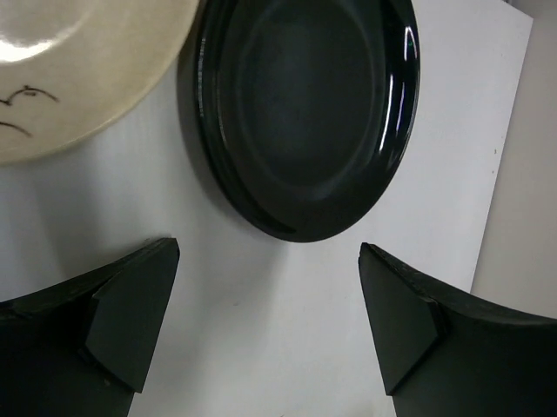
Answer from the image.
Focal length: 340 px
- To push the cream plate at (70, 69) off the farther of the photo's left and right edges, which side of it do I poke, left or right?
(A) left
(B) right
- (A) left
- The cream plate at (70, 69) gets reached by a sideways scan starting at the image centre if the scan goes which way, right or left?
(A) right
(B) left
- (B) left
